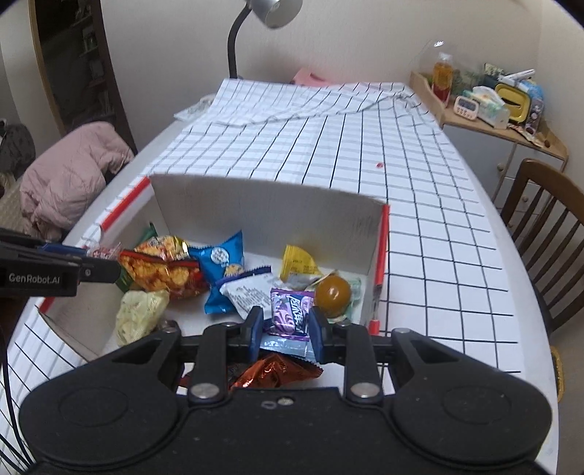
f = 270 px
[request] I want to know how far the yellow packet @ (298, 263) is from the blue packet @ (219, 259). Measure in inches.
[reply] Around 3.2 inches.
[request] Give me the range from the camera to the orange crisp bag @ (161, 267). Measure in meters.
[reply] Depth: 0.253 meters.
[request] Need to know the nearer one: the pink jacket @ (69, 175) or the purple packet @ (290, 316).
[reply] The purple packet is nearer the lens.
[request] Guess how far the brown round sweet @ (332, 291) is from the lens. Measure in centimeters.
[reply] Its depth is about 26.5 centimeters.
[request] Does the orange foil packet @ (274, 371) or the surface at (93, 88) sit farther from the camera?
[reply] The surface at (93, 88) is further.
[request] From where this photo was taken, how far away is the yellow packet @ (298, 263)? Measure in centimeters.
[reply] Its depth is about 27.9 centimeters.
